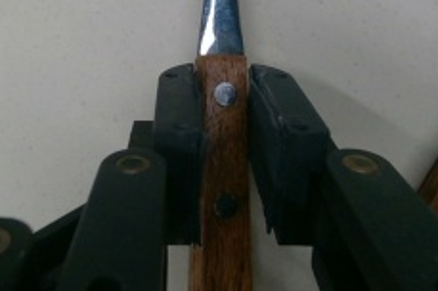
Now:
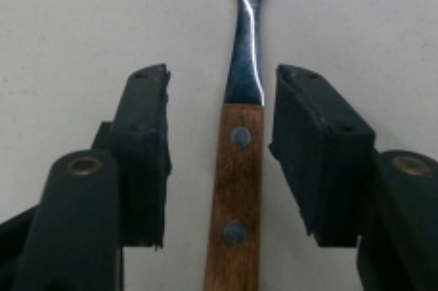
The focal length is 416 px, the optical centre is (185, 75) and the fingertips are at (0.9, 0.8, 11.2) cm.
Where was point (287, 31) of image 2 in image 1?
out of view
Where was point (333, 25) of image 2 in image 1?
out of view
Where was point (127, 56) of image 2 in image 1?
[96, 6]
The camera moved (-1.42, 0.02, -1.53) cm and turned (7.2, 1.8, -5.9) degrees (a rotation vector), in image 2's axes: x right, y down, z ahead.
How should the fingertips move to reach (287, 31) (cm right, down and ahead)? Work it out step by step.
Same point in image 1: out of view, so can't triangulate
Depth ~ 14.0 cm
Right of the camera = (x - centre x) * depth / focal length = (287 - 185) * 14.0 / 416 = 3.4 cm
Down from the camera = (y - centre y) * depth / focal length = (31 - 75) * 14.0 / 416 = -1.5 cm
From the fingertips = (right, down, depth) - fingertips = (3.4, -1.5, 14.0) - (0.9, 0.8, 11.2) = (2.5, -2.3, 2.8) cm
Is that point where the fingertips would close? no
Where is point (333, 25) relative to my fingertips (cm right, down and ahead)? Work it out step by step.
Same point in image 1: out of view, so can't triangulate
Depth ~ 13.9 cm
Right of the camera = (x - centre x) * depth / focal length = (333 - 185) * 13.9 / 416 = 4.9 cm
Down from the camera = (y - centre y) * depth / focal length = (25 - 75) * 13.9 / 416 = -1.7 cm
From the fingertips = (right, down, depth) - fingertips = (4.9, -1.7, 13.9) - (0.9, 0.8, 11.2) = (4.0, -2.5, 2.7) cm
Is that point where the fingertips would close? no
